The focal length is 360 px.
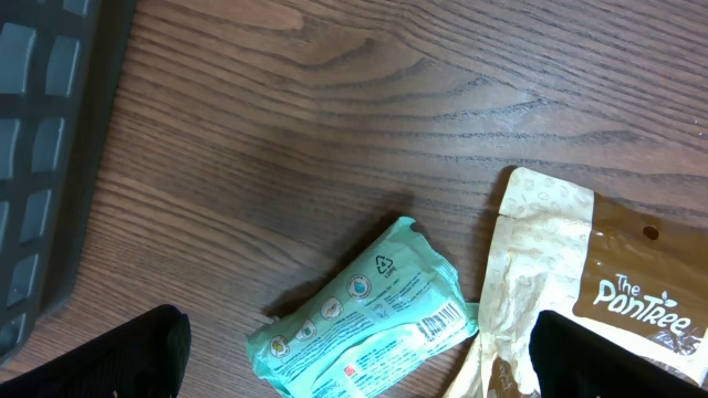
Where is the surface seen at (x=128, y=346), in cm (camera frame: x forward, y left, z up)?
(7.4, 4.7, -3.0)

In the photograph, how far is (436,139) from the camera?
0.199 metres

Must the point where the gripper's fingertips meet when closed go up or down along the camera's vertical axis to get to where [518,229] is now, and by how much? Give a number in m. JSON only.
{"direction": "up", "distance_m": 0.019}

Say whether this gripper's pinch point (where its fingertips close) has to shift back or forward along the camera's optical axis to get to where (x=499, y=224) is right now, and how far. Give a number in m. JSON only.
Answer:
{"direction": "forward", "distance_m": 0.091}

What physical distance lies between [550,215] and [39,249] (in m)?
0.264

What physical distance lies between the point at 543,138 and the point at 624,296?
0.087 metres

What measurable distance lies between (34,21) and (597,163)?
10.45 inches

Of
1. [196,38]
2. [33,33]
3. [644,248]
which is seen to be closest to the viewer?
[33,33]

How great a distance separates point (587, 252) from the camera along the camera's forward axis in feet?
0.571

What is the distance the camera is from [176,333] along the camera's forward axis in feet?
0.312

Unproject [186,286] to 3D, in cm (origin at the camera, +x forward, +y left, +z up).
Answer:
(23.3, 11.0, -5.7)

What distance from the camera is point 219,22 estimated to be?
199mm

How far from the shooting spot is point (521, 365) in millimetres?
186

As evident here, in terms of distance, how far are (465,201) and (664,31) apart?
128 millimetres

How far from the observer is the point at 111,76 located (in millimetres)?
202

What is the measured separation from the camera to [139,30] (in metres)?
0.204

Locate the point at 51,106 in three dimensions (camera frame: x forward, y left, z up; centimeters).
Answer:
(16.1, 13.8, 4.2)

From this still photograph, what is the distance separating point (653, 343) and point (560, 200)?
83 mm

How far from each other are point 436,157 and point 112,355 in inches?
6.69

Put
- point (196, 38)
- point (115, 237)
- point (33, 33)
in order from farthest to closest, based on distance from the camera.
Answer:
point (115, 237) > point (196, 38) > point (33, 33)

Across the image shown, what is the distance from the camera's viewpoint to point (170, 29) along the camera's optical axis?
0.202 meters

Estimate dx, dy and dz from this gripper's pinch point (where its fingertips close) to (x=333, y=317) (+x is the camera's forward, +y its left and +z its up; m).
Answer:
(0.098, 0.011, -0.030)

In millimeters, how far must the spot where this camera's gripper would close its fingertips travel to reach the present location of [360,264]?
96

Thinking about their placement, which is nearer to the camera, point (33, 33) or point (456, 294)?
point (33, 33)

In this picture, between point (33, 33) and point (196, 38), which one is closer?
point (33, 33)

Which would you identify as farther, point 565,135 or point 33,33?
point 565,135

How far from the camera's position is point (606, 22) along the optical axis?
0.589 ft
